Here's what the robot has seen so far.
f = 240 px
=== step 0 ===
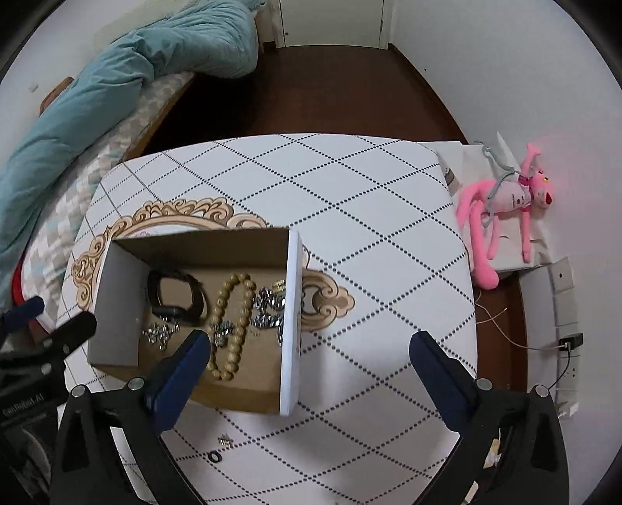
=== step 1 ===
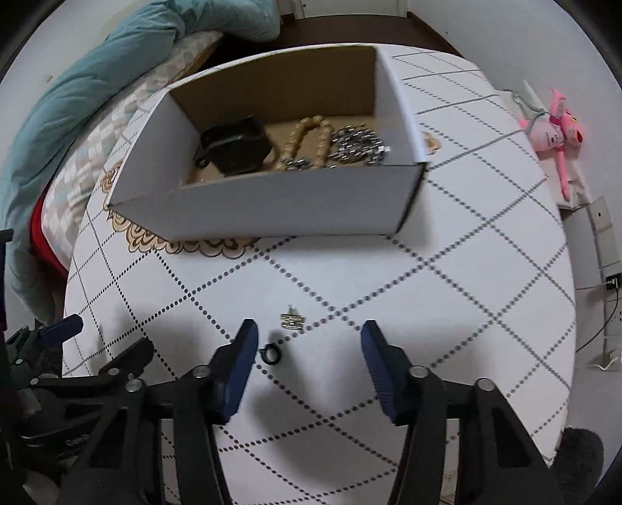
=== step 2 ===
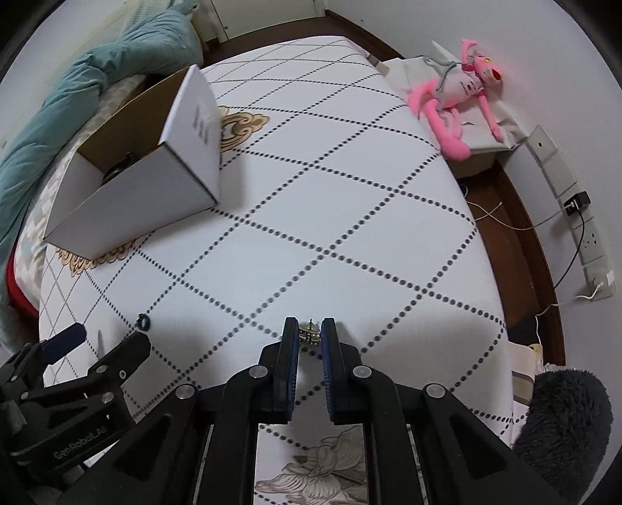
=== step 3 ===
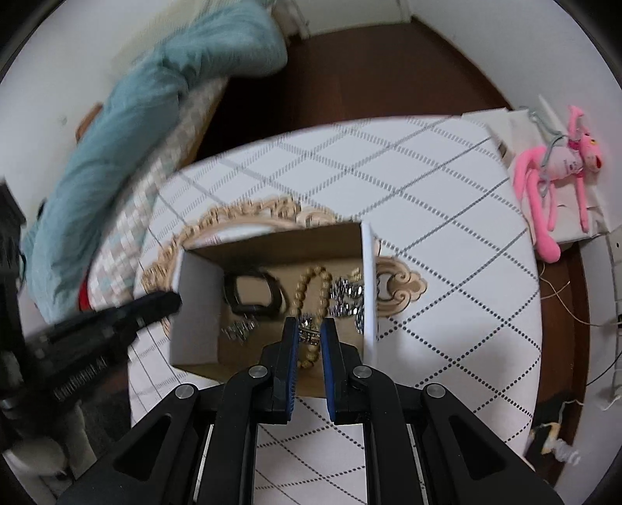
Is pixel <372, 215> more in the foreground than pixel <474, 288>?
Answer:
no
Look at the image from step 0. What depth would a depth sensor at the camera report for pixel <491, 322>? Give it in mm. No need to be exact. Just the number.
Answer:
583
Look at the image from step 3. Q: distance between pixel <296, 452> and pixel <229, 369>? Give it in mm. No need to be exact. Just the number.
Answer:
113
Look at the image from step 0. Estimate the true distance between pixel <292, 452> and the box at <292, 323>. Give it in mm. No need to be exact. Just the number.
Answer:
133
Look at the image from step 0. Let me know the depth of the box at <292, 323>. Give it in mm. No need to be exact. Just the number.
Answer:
135
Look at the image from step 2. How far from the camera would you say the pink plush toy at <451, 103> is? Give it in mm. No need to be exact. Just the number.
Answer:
449
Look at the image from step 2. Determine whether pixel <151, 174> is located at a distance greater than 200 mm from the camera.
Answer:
no
